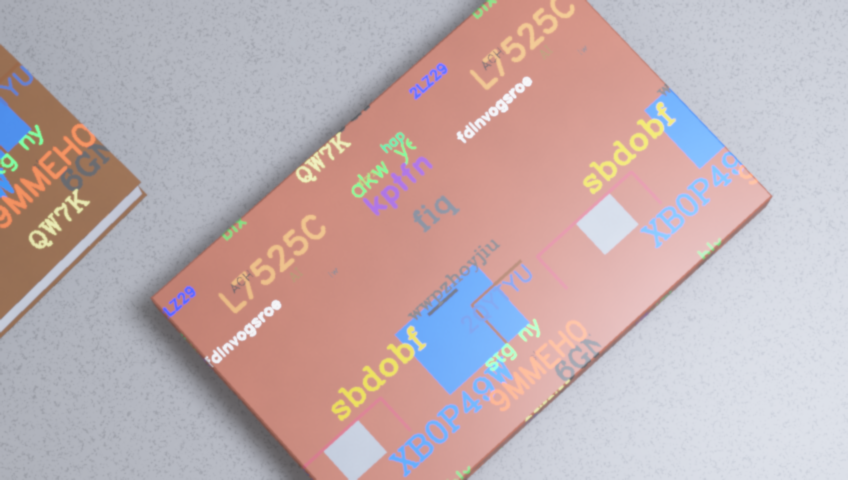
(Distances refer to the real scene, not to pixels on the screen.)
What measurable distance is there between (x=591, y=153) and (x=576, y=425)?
12.1 cm

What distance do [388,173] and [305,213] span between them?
4.1 centimetres

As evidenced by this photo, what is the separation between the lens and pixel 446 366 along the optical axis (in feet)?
4.041

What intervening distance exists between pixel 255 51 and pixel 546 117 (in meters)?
0.139

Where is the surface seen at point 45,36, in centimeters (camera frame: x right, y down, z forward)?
(-17.3, -9.3, 128.6)

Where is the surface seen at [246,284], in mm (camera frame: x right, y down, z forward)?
(-78, 20, 1238)

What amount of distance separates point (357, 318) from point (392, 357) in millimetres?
23

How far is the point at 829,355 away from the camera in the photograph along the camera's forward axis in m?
1.258

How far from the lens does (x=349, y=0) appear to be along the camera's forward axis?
50.73 inches

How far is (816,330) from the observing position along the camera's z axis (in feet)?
4.135

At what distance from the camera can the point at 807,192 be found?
1.272 metres

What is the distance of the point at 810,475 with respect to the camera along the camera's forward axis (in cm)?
124.9

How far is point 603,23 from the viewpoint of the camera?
126.0 centimetres

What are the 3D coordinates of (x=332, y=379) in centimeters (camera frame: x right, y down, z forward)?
(-4.0, 6.1, 123.1)

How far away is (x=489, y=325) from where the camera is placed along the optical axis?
1235 millimetres

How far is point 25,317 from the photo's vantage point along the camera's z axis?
1.262 metres

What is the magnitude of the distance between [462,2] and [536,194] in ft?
0.339

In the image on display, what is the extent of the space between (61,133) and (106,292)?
7.5 centimetres
